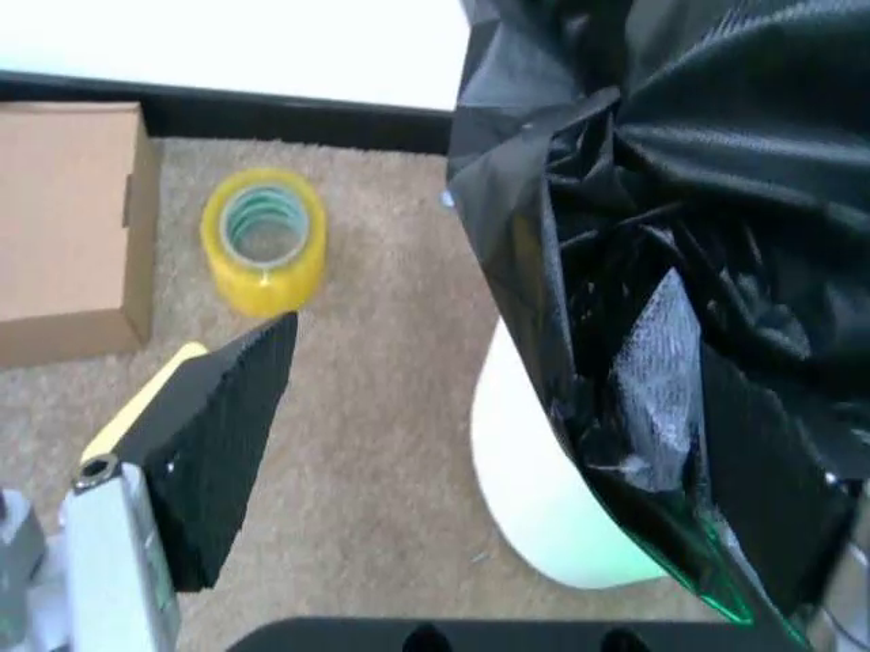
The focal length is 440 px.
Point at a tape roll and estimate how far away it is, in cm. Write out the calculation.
Location: (273, 284)
Endpoints: (209, 257), (326, 224)
Size in pixels = √((326 − 209)² + (257 − 224)²) = 122 px
Actual size ≈ 11.7 cm
Distance = focal length × actual size ÷ size in pixels = 440 × 11.7 ÷ 122 = 42.2 cm
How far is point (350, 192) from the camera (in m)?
0.538
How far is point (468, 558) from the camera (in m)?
0.400
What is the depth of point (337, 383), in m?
0.444
